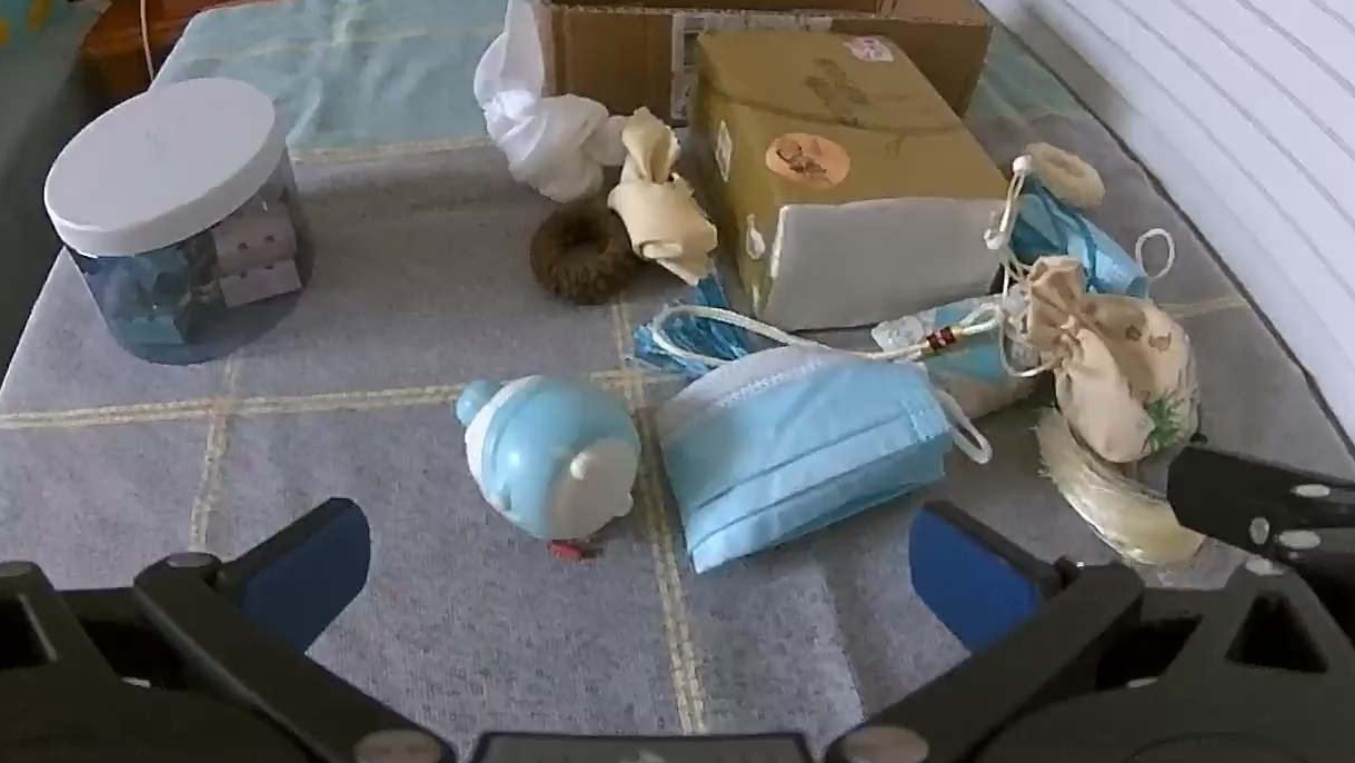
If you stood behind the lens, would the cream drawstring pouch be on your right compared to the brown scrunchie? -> yes
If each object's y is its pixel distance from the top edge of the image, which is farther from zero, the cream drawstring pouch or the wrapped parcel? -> the cream drawstring pouch
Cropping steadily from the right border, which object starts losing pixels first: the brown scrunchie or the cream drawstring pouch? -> the cream drawstring pouch
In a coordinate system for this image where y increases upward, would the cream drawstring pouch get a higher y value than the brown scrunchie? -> no
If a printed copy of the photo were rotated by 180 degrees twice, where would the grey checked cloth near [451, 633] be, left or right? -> left
